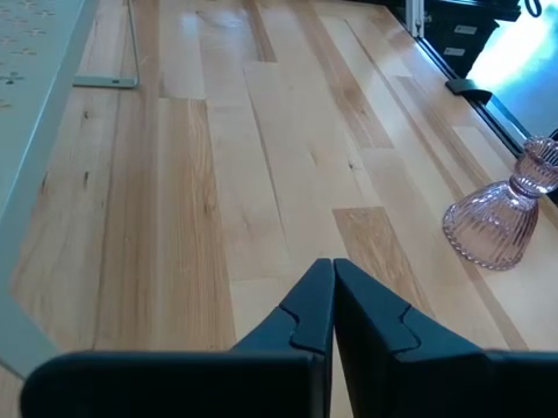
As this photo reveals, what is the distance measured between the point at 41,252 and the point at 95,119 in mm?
146

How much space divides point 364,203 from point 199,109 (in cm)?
19.0

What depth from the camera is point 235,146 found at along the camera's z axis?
1.164 ft

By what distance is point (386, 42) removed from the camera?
569 millimetres

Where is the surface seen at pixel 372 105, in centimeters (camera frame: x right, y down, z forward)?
(11.1, -12.3, 44.1)

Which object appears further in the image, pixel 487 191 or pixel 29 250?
pixel 487 191

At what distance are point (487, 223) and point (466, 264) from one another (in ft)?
0.123

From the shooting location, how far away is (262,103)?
407 mm

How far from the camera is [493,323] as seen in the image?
10.60 inches

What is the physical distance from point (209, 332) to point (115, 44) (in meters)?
0.363

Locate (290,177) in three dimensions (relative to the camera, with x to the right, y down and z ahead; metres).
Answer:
(0.010, -0.029, 0.339)

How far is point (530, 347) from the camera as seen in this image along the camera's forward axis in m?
0.261

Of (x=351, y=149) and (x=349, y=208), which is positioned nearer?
(x=349, y=208)

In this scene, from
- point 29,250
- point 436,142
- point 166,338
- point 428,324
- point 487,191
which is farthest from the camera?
point 436,142

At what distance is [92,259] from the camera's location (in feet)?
0.847

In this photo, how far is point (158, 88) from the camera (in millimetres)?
397

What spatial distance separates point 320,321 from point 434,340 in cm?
2.0

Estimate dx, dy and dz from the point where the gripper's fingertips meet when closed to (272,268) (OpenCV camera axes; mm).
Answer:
(-21, 23, 165)

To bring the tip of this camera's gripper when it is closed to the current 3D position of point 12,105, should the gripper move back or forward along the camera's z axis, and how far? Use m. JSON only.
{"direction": "forward", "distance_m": 0.019}

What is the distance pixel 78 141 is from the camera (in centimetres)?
32.9

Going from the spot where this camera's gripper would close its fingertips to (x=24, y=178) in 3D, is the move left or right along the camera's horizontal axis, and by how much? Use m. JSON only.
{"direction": "left", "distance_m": 0.089}

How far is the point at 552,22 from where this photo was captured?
315.5 centimetres

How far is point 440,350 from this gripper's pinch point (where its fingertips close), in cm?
5.3

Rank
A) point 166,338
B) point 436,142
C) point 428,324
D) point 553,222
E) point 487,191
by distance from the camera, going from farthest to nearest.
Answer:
point 436,142 > point 553,222 > point 487,191 > point 166,338 > point 428,324

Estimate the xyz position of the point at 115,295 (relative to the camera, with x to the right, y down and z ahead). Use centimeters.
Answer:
(-10.3, 5.5, 24.4)

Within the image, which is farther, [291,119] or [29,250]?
[291,119]

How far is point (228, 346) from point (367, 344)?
18.0 cm
